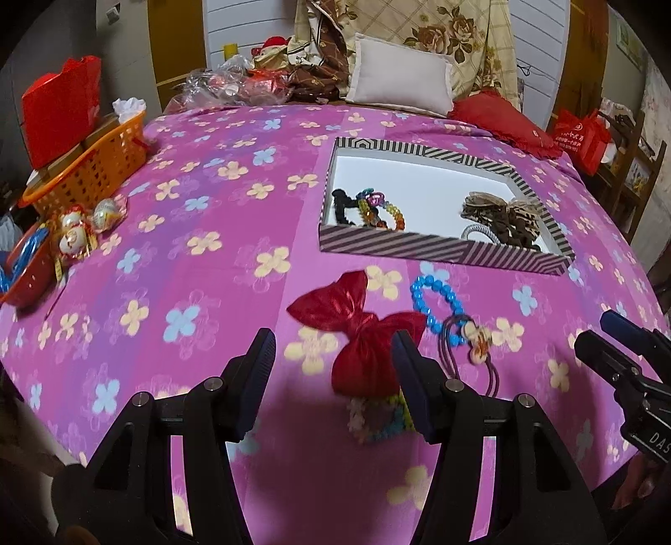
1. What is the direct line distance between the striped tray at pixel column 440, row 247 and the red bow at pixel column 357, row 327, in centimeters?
12.0 cm.
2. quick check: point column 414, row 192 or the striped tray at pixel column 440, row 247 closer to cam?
The striped tray at pixel column 440, row 247.
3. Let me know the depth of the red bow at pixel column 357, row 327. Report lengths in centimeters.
19.0 cm.
